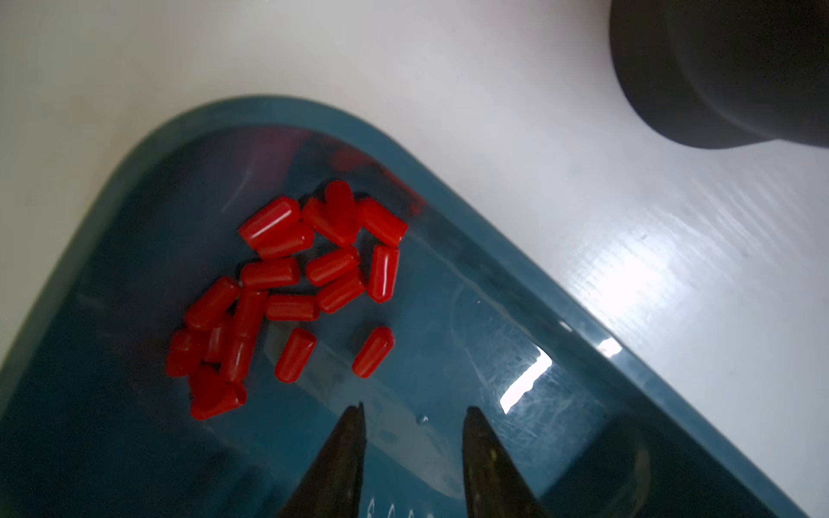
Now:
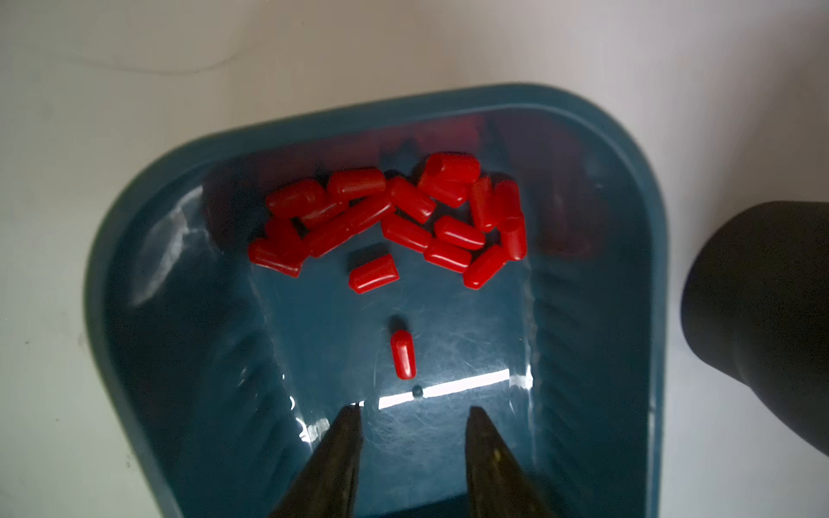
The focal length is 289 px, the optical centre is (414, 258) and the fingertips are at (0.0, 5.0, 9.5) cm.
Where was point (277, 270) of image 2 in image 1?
[224, 411]
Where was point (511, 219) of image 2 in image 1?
[359, 211]
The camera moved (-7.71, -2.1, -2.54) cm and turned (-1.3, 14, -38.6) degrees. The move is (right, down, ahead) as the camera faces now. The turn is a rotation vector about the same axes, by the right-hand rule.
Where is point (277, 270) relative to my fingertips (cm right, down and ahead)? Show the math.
Same point in image 1: (224, 411)
Lens distortion: small
With the camera's turn undone = (224, 411) rotated by (1.3, -14, 38.6) degrees = (33, 225)
Shift in x = 33 - 277 = -244 px
Pixels from centre = 33 - 414 = -381 px
Depth = (focal length · move right - pixels from centre · move ahead) / shift = (289 · (-7.71) - (-381) · (-2.54)) / (-244) = (-2228.19 - 967.74) / (-244) = -3195.93 / (-244) = 13.1 cm
Right of the camera = (x - centre x) · depth / focal length = (277 - 414) · 13.1 / 289 = -6.2 cm
Down from the camera = (y - centre y) · depth / focal length = (270 - 258) · 13.1 / 289 = 0.5 cm
Offset = (right, down, depth) - fingertips = (-6.2, 0.5, 13.1) - (0.0, 5.0, 9.5) = (-6.2, -4.5, 3.6) cm
Is that point where the fingertips would close? no
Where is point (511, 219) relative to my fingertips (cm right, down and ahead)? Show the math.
Same point in image 1: (359, 211)
Lens distortion: small
With the camera's turn undone = (359, 211) rotated by (1.3, -14, 38.6) degrees = (334, 152)
Shift in x = 334 - 511 = -177 px
Pixels from centre = 334 - 414 = -80 px
Depth = (focal length · move right - pixels from centre · move ahead) / shift = (289 · (-7.71) - (-80) · (-2.54)) / (-177) = (-2228.19 - 203.2) / (-177) = -2431.39 / (-177) = 13.7 cm
Right of the camera = (x - centre x) · depth / focal length = (511 - 414) · 13.7 / 289 = 4.6 cm
Down from the camera = (y - centre y) · depth / focal length = (219 - 258) · 13.7 / 289 = -1.8 cm
Offset = (right, down, depth) - fingertips = (4.6, -1.8, 13.7) - (0.0, 5.0, 9.5) = (4.6, -6.8, 4.2) cm
Is that point where the fingertips would close? no
